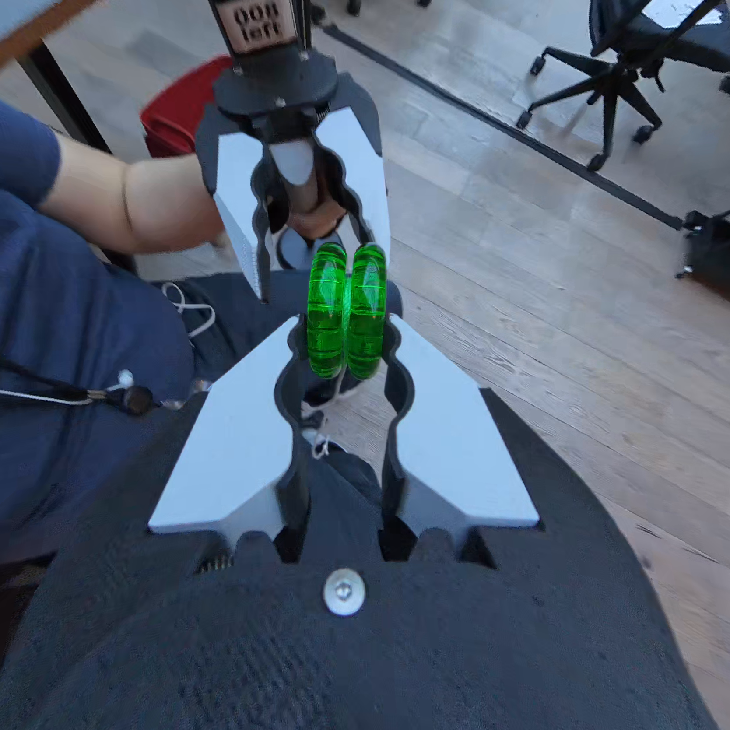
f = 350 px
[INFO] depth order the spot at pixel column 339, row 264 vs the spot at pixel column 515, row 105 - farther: the spot at pixel column 515, row 105
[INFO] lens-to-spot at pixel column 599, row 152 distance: 1.65 metres
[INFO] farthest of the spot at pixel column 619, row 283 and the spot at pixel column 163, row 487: the spot at pixel column 619, row 283
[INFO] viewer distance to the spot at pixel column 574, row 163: 1.61 metres
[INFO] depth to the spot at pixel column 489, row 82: 1.64 metres
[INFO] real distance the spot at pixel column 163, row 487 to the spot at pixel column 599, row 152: 2.20 metres
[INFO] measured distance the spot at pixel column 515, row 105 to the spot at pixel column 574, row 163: 0.39 metres
